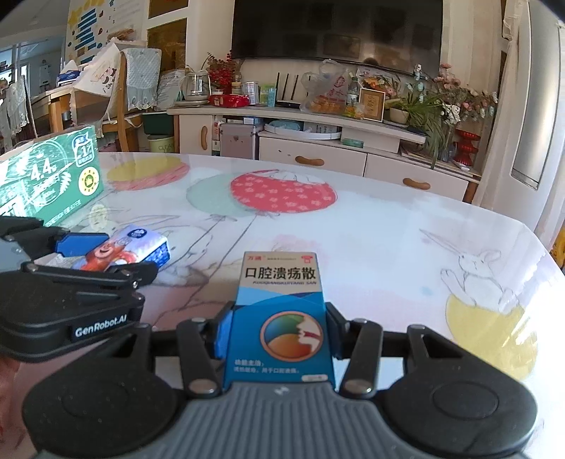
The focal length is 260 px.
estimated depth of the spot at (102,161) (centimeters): 42.5
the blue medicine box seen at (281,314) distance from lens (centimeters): 11.2
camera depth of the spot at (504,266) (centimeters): 21.6
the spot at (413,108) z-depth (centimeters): 105.2
